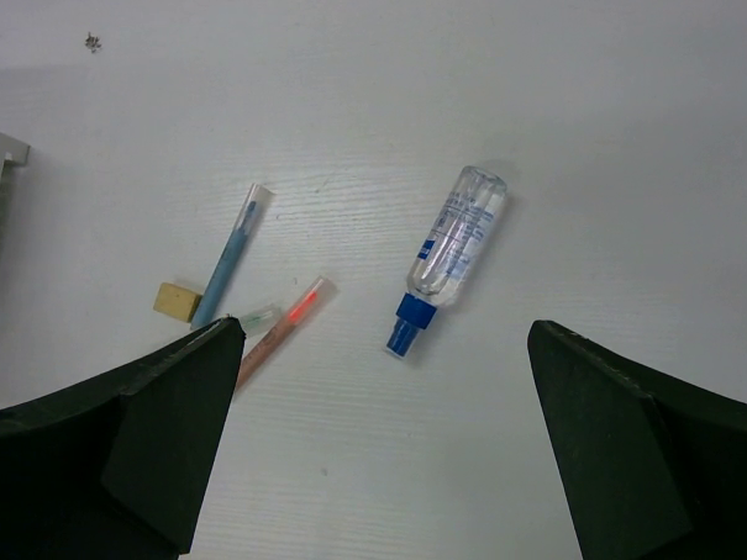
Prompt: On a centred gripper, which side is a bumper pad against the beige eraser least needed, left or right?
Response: Right.

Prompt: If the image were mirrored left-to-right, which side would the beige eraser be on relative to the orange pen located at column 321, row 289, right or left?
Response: Right.

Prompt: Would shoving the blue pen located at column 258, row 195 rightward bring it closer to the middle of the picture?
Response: Yes.

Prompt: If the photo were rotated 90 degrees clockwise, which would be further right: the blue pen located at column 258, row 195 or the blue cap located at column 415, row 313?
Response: The blue pen.

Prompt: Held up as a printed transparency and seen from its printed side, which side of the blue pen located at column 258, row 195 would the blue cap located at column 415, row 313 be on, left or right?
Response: Right.

